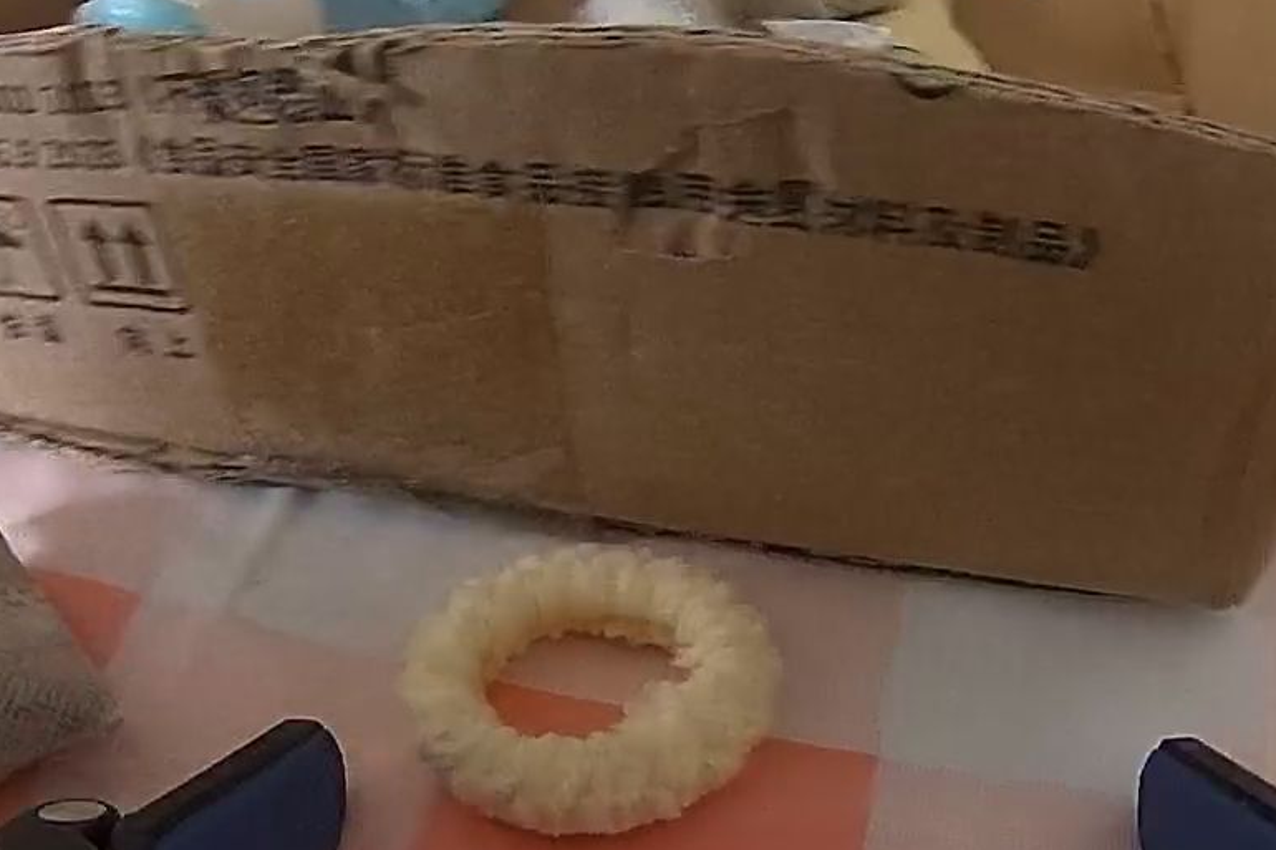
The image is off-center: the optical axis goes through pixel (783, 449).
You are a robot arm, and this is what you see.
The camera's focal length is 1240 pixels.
Determine the 3D coordinates of the cream scrunchie in the camera frame, defined as x right, y down, z forward, and express them in centimetres. Answer: [-0.8, 3.3, 14.5]
